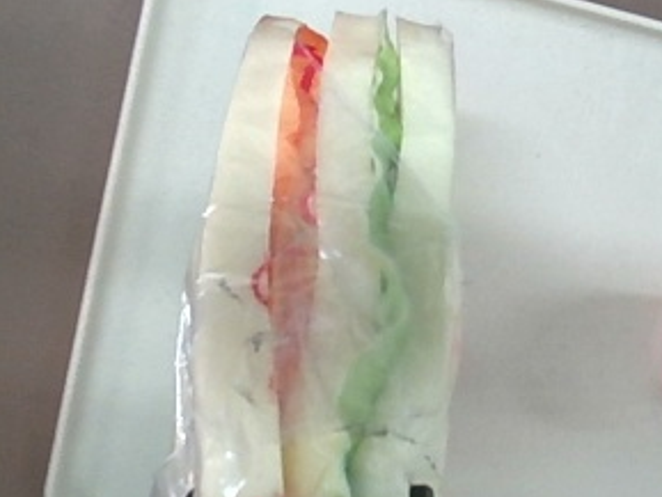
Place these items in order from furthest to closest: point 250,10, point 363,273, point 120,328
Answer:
point 120,328
point 250,10
point 363,273

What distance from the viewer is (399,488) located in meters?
0.143

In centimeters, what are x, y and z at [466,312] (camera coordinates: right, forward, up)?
(5.4, 35.3, -2.5)

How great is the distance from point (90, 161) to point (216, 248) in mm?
194

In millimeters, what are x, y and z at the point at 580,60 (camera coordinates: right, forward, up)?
(95, 331, 72)

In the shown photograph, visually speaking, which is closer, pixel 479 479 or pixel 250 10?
pixel 250 10

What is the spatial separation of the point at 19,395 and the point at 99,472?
0.045 m

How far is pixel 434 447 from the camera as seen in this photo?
152 mm

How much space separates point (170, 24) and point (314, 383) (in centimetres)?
21.6

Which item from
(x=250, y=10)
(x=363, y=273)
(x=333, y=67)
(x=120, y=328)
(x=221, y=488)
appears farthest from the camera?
(x=120, y=328)

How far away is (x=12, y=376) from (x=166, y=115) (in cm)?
12.3

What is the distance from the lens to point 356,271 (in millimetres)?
160

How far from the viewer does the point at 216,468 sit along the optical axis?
5.56 inches

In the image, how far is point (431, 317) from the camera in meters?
0.161

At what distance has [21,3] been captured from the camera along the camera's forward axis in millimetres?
330

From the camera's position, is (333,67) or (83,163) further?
(83,163)

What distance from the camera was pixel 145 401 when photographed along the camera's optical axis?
14.24 inches

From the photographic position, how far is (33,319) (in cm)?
35.7

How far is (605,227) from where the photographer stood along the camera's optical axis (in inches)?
13.60

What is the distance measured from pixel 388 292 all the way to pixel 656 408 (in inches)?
9.60

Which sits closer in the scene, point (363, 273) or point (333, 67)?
point (363, 273)

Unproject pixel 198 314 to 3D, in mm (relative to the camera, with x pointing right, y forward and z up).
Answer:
(-23, 158, -11)

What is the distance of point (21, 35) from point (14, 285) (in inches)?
3.81
